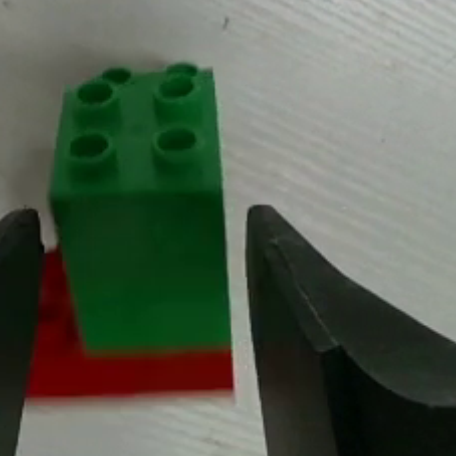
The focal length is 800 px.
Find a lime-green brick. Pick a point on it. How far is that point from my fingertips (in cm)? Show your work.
Where the fingertips would meet: at (142, 224), depth ≈ 14.9 cm
Lime-green brick: at (137, 207), depth ≈ 15.0 cm
Ahead = object depth - fingertip depth = 15.0 - 14.9 = 0.1 cm
Right of the fingertips ≈ -0.1 cm
Down from the fingertips ≈ -0.3 cm
Straight-line distance = √(ahead² + right² + down²) = √(0.1² + (-0.1)² + (-0.3)²) = 0.3 cm
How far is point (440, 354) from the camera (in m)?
0.079
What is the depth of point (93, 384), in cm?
17.4
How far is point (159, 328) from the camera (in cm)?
16.8
